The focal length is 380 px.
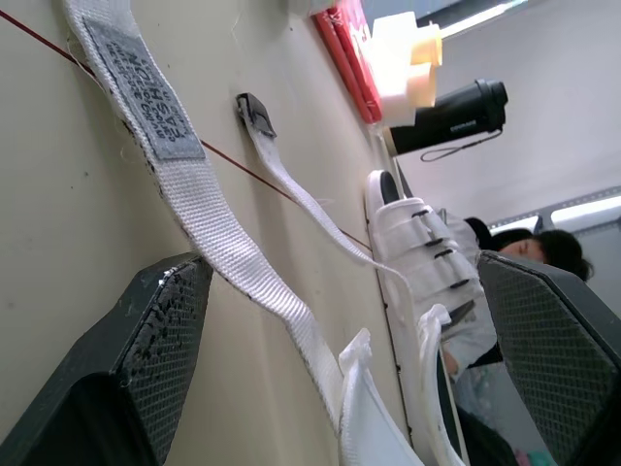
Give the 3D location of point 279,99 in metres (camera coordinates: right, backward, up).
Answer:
(-0.018, -0.217, 0.076)

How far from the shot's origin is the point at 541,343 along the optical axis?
0.07 m

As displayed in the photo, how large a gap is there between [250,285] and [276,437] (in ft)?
0.19

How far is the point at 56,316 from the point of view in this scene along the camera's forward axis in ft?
0.23

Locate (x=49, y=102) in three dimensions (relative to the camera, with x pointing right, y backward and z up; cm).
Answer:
(-5.7, -8.1, 2.8)

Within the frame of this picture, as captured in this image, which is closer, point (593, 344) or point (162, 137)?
point (593, 344)

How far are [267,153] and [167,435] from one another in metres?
0.12

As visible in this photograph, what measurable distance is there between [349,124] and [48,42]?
0.35 m

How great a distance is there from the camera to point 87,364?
2.24 inches

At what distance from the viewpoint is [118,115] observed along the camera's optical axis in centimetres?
8.9

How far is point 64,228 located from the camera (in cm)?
7.5

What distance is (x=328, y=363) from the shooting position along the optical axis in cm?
11.6

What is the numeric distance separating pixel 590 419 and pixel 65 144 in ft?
0.37

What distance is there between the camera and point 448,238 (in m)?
0.34

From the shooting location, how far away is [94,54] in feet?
0.29

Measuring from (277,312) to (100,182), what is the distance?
0.05m

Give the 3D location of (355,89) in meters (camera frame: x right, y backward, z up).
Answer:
(0.051, -0.446, 0.168)

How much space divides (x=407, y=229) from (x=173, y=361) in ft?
0.96

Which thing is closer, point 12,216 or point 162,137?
point 12,216

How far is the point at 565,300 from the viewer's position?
0.07 meters

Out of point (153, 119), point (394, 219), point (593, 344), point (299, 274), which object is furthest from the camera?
point (394, 219)

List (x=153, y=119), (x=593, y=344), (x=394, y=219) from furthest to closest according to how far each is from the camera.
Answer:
(x=394, y=219) → (x=153, y=119) → (x=593, y=344)

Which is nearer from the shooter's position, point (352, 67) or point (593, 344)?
point (593, 344)
